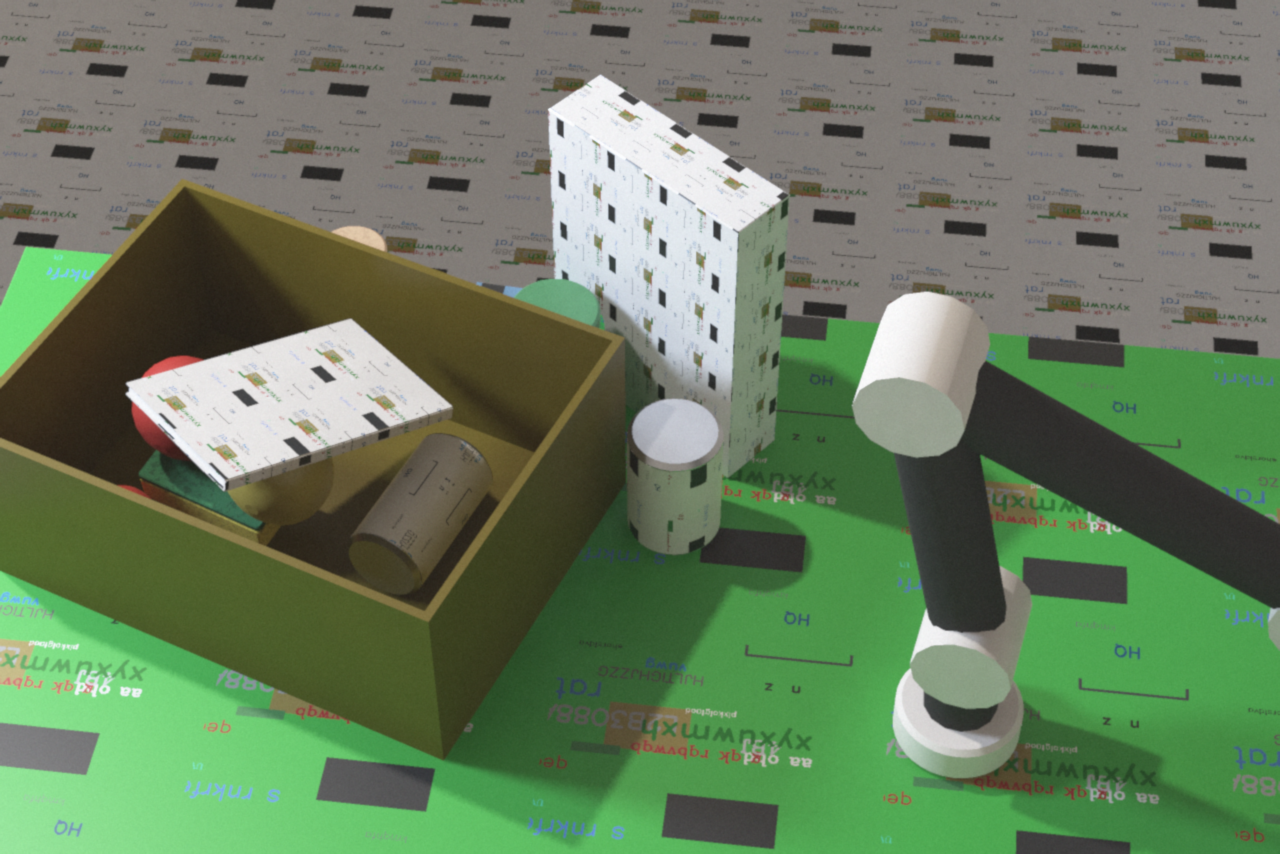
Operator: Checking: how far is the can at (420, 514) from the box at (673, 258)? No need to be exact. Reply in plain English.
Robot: Estimated: 0.3 meters.
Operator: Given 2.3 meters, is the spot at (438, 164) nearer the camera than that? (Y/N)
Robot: N
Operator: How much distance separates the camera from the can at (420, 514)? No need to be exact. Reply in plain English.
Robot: 1.8 meters.
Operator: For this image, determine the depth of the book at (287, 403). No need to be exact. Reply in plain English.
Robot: 1.8 meters from the camera.
